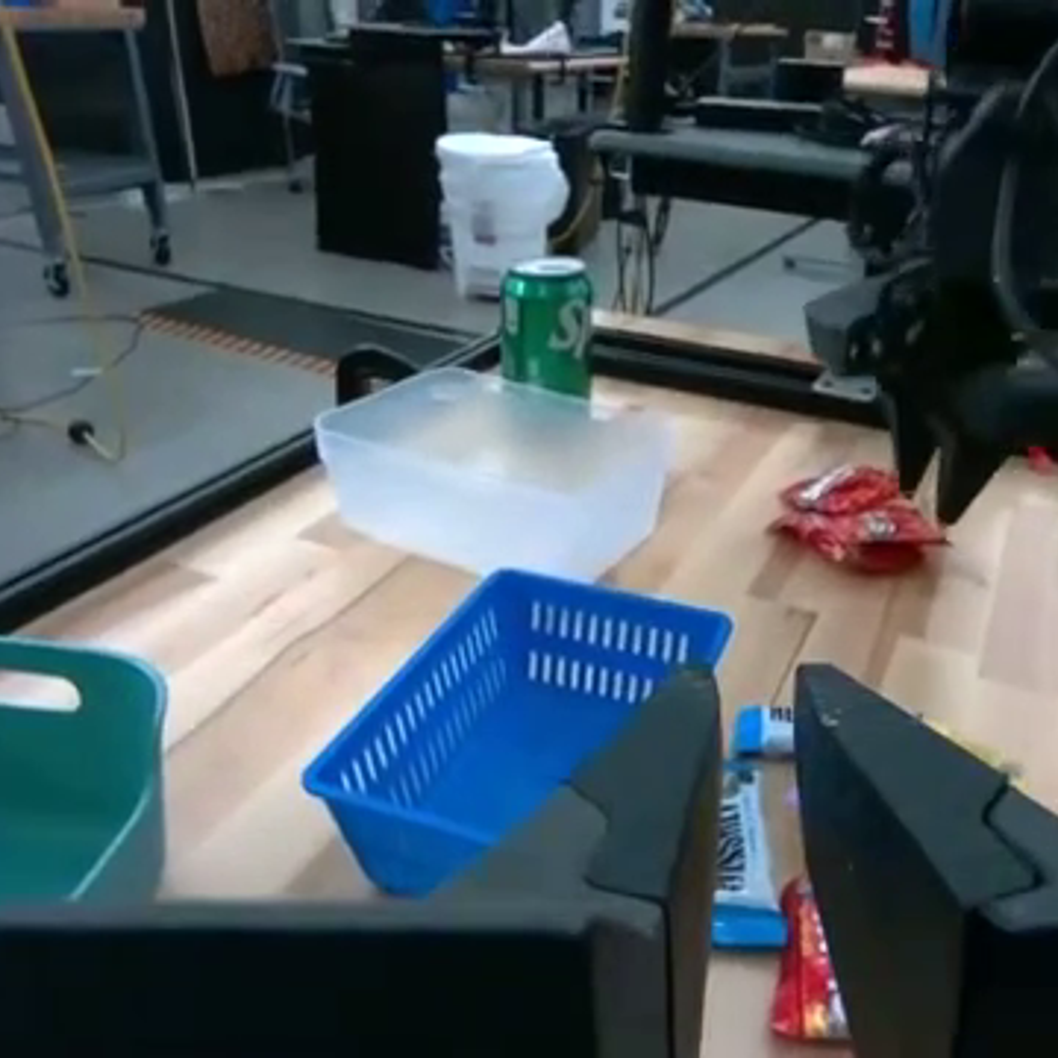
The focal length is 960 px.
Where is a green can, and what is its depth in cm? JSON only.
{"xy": [542, 289], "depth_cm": 64.8}
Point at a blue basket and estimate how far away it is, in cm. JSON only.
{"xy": [524, 686], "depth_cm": 44.2}
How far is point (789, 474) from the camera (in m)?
0.672
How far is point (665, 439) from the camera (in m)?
0.553
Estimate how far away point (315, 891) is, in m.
0.343
